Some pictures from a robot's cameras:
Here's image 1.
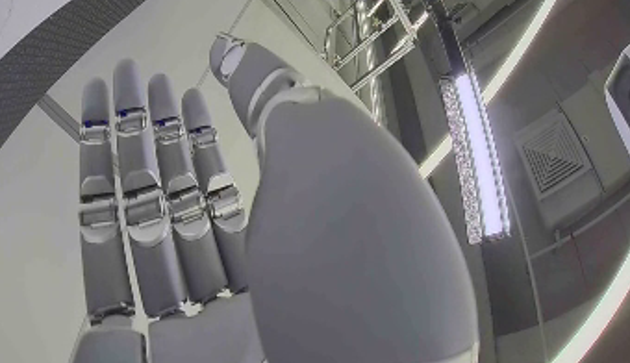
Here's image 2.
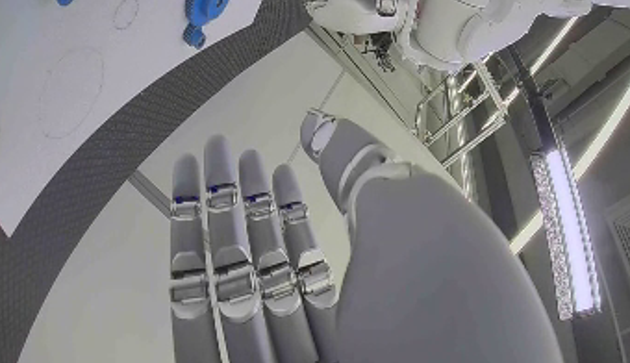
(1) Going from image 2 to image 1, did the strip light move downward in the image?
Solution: no
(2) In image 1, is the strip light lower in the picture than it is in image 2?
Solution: no
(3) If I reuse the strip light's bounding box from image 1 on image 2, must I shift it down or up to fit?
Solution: down
